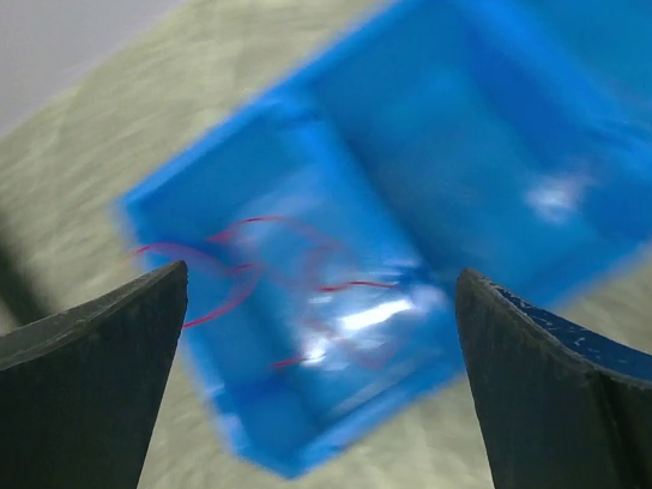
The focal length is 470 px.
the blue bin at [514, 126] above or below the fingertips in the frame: Above.
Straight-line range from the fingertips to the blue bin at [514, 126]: 29.9 centimeters.
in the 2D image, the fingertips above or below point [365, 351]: Above.
